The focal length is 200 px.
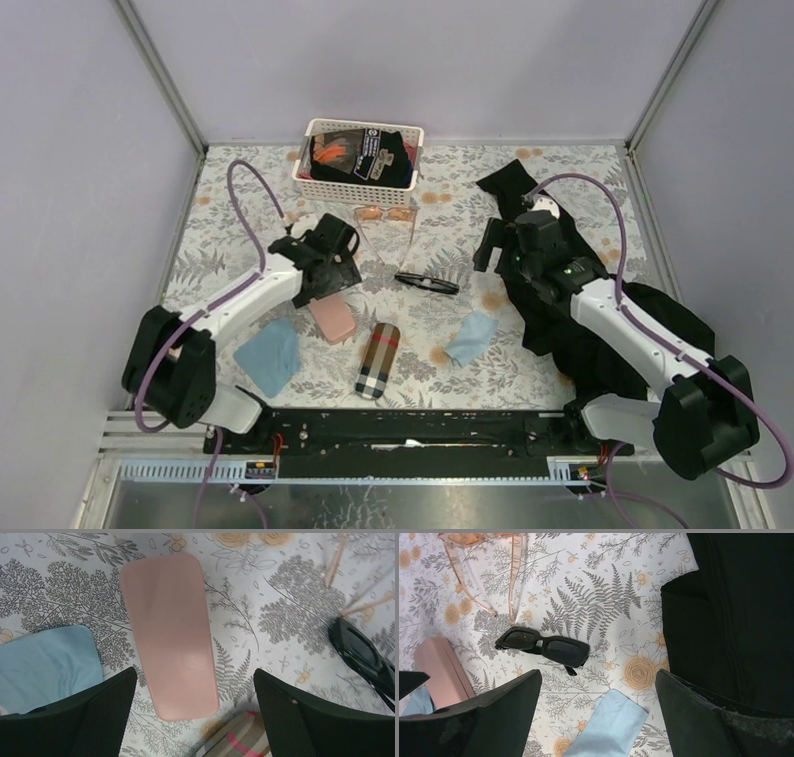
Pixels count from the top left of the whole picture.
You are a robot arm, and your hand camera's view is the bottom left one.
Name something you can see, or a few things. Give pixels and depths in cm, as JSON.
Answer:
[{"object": "pink case", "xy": [170, 630], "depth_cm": 17.8}]

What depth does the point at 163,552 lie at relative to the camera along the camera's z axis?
0.597 ft

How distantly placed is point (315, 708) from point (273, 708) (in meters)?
0.035

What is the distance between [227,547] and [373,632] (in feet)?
0.641

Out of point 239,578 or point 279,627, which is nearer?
point 239,578

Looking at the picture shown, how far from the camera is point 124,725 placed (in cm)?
12.7

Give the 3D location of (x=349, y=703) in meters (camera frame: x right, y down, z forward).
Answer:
(0.202, 0.075, 0.264)

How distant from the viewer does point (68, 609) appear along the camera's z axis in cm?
19.4

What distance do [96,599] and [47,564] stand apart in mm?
49

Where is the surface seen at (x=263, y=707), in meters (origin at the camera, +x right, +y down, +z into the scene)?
(0.042, 0.039, 0.129)

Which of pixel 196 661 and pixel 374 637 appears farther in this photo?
pixel 374 637

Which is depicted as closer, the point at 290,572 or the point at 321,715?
the point at 321,715

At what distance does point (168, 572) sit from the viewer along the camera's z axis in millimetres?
160

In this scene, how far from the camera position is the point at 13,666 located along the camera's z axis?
8.16 inches

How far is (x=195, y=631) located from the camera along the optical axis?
180 mm

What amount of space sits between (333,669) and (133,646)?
23.8cm

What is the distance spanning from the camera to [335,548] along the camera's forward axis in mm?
192

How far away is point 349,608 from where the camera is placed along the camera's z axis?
21.5cm
